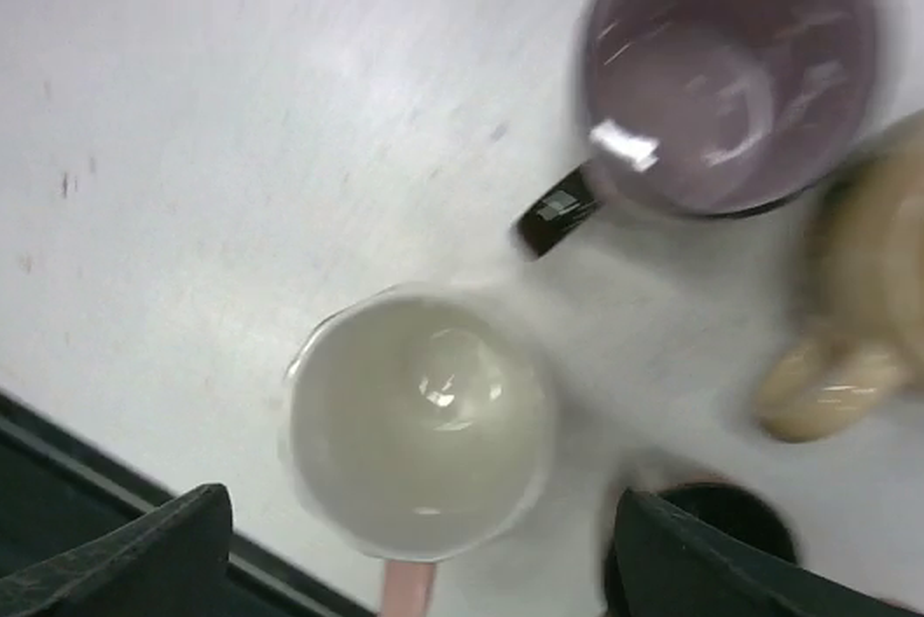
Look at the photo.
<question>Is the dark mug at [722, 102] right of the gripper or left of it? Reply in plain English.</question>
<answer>For the dark mug at [722, 102], it's right.</answer>
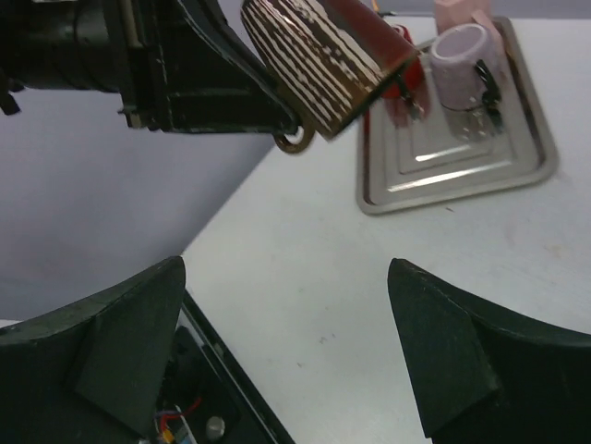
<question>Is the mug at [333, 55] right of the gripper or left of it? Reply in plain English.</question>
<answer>For the mug at [333, 55], it's right.</answer>
